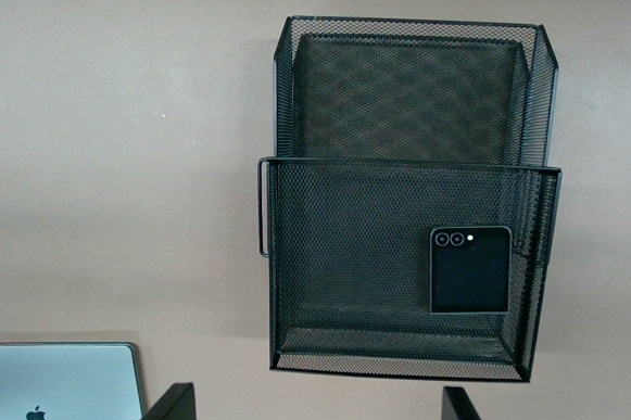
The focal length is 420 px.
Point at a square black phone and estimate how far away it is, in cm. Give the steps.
Location: (469, 255)
Edges: (470, 227), (470, 313)
Apparent size = 313 - 227 = 86 px
Physical size ≈ 8.0 cm
Distance = focal length · physical size / apparent size = 420 · 8.0 / 86 = 39.1 cm
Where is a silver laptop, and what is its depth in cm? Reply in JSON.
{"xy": [71, 396], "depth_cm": 58.2}
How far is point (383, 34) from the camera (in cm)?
43.8
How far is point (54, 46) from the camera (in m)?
0.487
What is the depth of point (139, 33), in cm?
48.1
